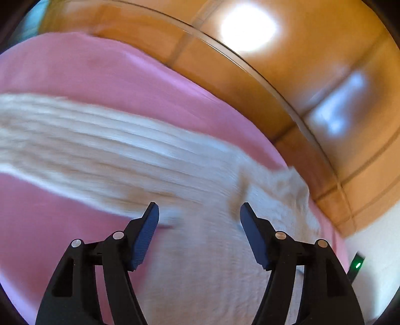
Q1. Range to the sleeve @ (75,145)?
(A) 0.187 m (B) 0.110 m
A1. B

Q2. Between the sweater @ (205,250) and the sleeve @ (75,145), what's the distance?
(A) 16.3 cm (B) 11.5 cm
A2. A

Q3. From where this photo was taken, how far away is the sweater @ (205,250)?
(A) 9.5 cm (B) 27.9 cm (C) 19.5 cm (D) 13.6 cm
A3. D

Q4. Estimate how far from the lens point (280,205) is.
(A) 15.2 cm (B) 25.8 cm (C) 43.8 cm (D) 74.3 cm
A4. B

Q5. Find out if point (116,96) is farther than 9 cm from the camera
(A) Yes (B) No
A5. A

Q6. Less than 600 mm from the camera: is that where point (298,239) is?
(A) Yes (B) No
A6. A

